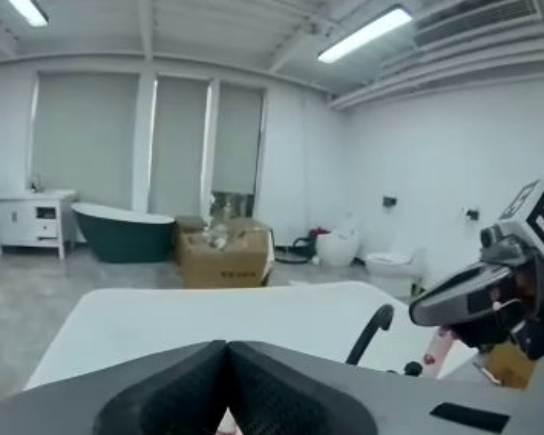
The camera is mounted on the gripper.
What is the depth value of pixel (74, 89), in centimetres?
About 243.1 cm.
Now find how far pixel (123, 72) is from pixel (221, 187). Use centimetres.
I get 238.8 cm.
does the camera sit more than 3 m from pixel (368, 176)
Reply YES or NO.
YES.
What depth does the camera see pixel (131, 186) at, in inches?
Close to 119.2 in.
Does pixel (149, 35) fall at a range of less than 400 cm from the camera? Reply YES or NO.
YES.
